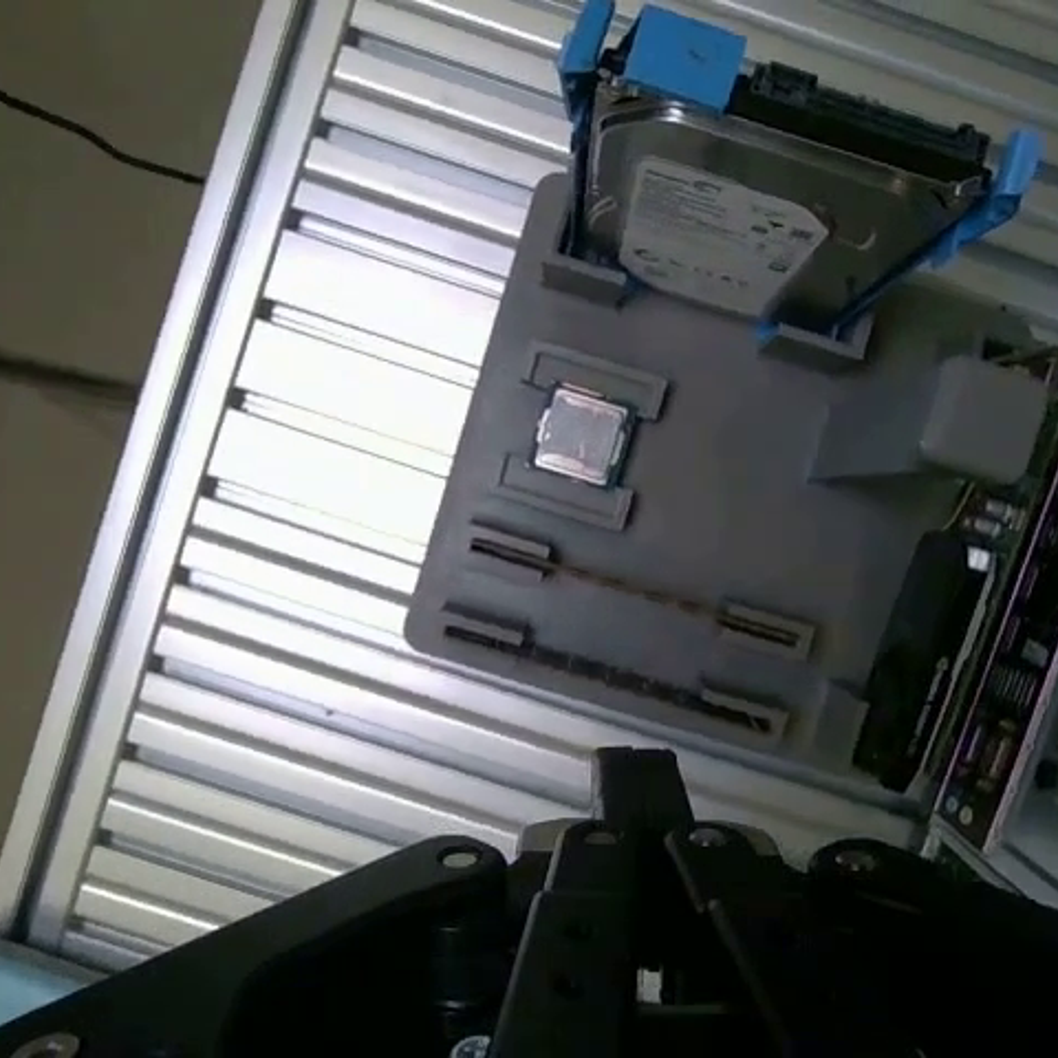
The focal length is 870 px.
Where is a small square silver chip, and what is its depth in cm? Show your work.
Pixel: (583, 430)
Edges: (539, 421), (624, 450)
Span in pixels = √((624 − 539)² + (450 − 421)²) = 90 px
Actual span ≈ 3.6 cm
Depth = focal length × actual span ÷ span in pixels = 870 × 3.6 ÷ 90 = 34.8 cm
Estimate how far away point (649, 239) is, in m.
0.30
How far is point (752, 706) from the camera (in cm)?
34.6
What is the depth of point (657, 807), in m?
0.14
